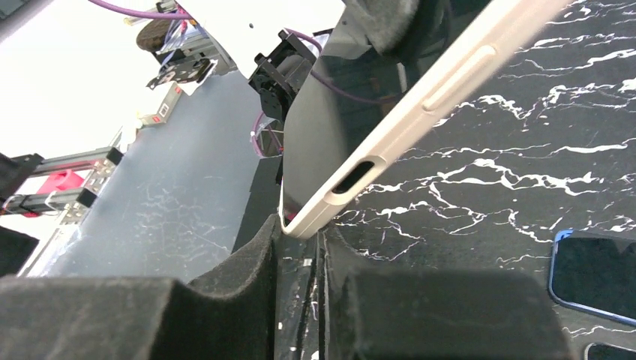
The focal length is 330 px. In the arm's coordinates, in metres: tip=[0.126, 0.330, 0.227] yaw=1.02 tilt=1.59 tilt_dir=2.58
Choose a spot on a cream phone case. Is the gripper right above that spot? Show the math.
Cream phone case: at (511, 20)
Where the gripper would land: (301, 221)
Error right in the image ≈ 0.073 m
Error up in the image ≈ -0.028 m (measured parallel to the ground, though from here the point appears above the landing spot)
Image right, in the arm's axes = (cos(yaw), sin(yaw)) = (cos(1.02), sin(1.02)) = (0.523, 0.852)
Image up, in the arm's axes = (-sin(yaw), cos(yaw)) = (-0.852, 0.523)
Move = error right × image right + error up × image up = 0.073 × (0.523, 0.852) + (-0.028) × (-0.852, 0.523) = (0.062, 0.048) m
Goal = tip + move = (0.126, 0.330) + (0.062, 0.048) = (0.188, 0.378) m
Distance to move = √(0.062² + 0.048²) = 0.078 m
Lined up (within 0.02 m)? 0.078 ≥ 0.02, so no
